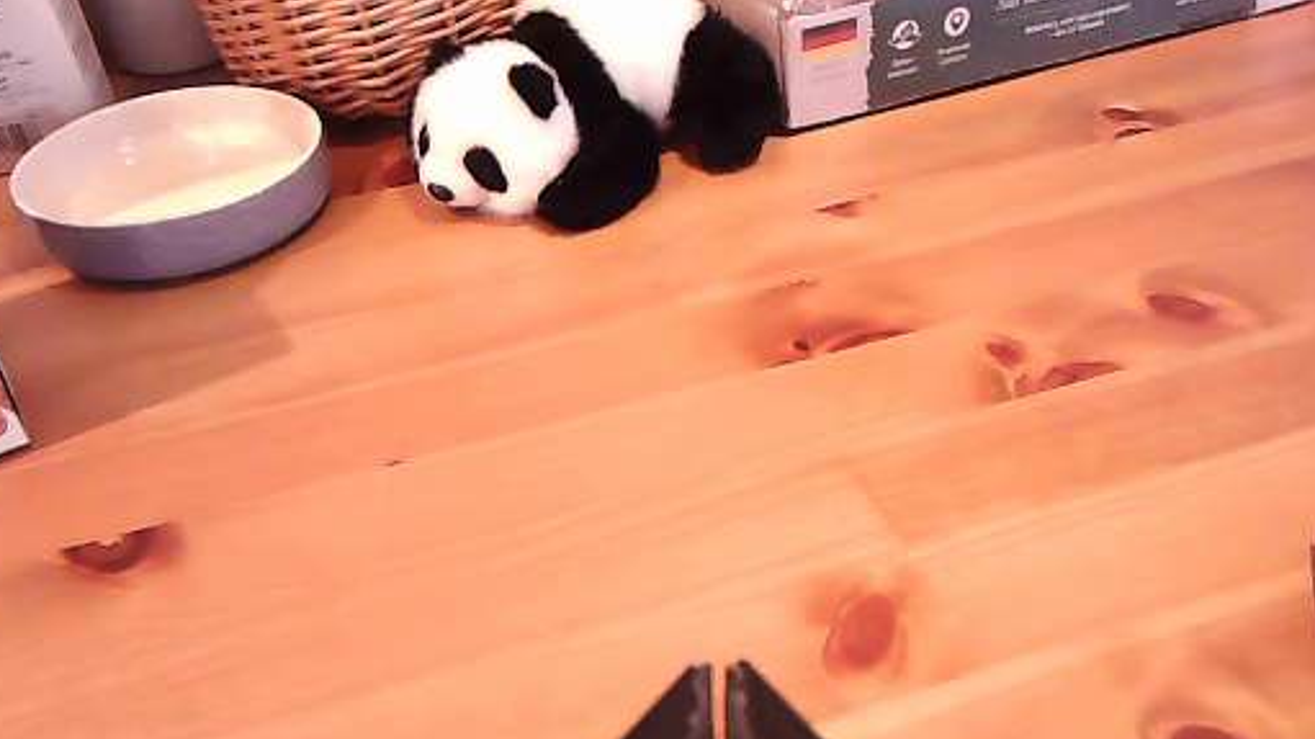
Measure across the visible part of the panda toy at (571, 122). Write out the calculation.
Actual span ≈ 13.4 cm
Edge pixels: (458, 208), (715, 13)
Span in the image = √((715 - 458)² + (208 - 13)²) = 323 px
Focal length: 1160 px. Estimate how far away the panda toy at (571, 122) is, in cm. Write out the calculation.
Depth = focal length × actual span / span in the image = 1160 × 13.4 / 323 = 48.1 cm
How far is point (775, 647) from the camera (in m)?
0.289
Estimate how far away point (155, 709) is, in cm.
29.2
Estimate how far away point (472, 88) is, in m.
0.436
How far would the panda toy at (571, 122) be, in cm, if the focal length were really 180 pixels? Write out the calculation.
Depth = focal length × actual span / span in the image = 180 × 13.4 / 323 = 7.5 cm
